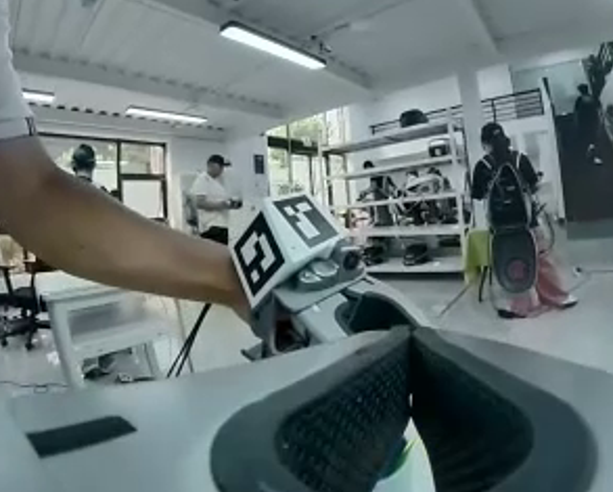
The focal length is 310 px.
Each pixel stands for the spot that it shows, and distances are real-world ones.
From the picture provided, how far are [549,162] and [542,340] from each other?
4.427 meters

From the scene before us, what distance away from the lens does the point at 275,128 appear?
538.0 cm

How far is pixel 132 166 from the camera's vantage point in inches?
218.40

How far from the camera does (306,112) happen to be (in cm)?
482.8

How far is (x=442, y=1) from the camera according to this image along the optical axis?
7.264 feet

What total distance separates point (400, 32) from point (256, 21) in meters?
1.580

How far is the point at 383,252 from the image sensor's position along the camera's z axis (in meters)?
4.719

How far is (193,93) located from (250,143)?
175.1cm

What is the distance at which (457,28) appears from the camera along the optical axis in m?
2.665

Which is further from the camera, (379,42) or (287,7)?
(379,42)

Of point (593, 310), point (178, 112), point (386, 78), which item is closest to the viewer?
point (593, 310)

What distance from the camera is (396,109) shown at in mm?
4833

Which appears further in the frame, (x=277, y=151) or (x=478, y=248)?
(x=277, y=151)

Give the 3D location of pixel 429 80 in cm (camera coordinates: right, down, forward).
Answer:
(155.9, -218.4, 357.2)

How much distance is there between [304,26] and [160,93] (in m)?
2.316

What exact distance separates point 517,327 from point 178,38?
13.811 feet

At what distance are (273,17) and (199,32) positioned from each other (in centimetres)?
79.9

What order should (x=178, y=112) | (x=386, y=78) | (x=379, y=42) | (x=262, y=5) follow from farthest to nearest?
(x=178, y=112)
(x=386, y=78)
(x=379, y=42)
(x=262, y=5)

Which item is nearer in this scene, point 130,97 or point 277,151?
point 130,97

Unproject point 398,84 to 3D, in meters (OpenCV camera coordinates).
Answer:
(1.203, -2.242, 3.898)

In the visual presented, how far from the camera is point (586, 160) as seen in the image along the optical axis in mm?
3956

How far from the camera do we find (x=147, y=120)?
5.423 meters

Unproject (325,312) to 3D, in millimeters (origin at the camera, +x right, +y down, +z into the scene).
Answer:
(14, 55, 270)
